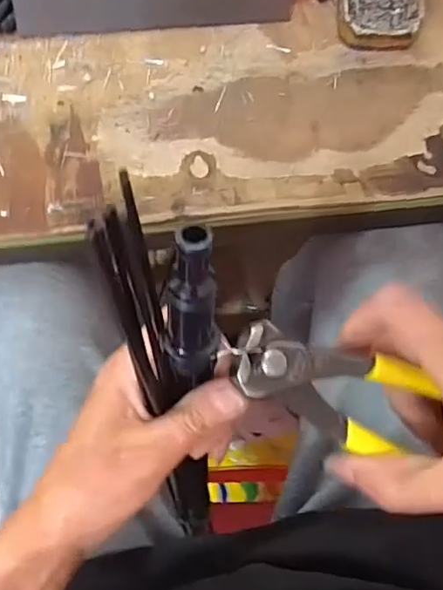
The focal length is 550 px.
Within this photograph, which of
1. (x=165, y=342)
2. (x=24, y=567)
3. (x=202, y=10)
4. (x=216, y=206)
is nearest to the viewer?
(x=165, y=342)

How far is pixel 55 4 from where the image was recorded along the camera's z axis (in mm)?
439

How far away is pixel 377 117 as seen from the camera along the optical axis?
426 mm

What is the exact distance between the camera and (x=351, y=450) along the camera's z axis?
0.787 feet

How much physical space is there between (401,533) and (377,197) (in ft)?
0.933

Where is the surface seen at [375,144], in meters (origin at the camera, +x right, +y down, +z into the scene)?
(0.114, -0.112, 0.419)

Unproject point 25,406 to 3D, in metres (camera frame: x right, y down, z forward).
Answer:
(-0.150, 0.086, 0.416)

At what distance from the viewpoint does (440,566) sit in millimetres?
456

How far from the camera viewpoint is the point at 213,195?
407 millimetres

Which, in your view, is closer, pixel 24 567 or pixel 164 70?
pixel 24 567

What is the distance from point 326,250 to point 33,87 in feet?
0.948

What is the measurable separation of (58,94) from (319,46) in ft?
0.679

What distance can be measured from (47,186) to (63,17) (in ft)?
0.481

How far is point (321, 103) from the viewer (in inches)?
16.88

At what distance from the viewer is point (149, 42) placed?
0.450m

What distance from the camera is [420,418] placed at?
10.29 inches

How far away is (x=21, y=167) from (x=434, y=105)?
313 millimetres

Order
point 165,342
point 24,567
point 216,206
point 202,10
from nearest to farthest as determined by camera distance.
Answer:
point 165,342
point 24,567
point 216,206
point 202,10

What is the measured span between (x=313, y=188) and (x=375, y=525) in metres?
0.292

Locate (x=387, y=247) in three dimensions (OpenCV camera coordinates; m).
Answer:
(0.129, -0.037, 0.438)

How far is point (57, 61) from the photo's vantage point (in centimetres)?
44.1

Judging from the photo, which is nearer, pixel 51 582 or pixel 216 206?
pixel 51 582

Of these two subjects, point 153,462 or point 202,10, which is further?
point 202,10
